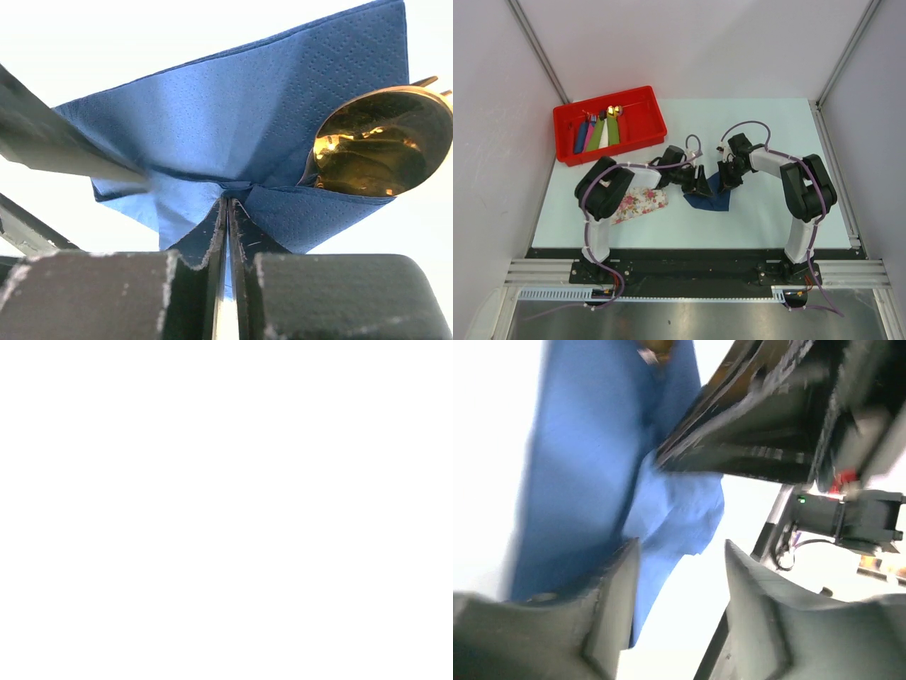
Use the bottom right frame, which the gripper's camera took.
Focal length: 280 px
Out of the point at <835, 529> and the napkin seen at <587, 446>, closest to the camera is the napkin seen at <587, 446>.
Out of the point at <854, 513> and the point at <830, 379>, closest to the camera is the point at <830, 379>.
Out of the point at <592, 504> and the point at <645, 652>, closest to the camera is the point at <592, 504>.
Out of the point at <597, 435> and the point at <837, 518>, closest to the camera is the point at <597, 435>.
